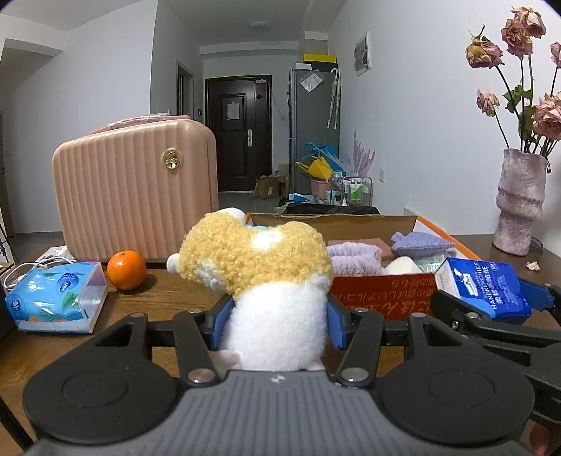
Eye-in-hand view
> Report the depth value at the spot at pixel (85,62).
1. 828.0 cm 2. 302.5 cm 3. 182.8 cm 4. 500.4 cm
3
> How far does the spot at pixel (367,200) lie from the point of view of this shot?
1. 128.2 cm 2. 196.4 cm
2
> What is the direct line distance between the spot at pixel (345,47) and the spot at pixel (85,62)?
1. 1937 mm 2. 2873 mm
2
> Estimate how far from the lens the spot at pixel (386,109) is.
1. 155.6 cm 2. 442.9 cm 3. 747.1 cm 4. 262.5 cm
1
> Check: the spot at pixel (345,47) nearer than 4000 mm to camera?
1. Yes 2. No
1
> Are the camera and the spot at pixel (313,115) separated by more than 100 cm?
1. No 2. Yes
2
